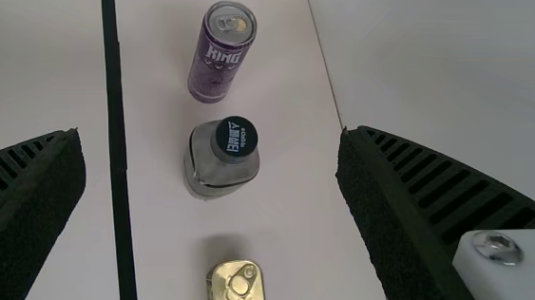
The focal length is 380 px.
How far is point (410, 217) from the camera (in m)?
0.075
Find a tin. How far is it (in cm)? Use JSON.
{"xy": [236, 294], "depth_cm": 39.0}
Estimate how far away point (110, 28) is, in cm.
51.6
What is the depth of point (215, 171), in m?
0.346
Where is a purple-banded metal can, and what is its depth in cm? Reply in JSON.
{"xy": [228, 33], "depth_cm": 37.8}
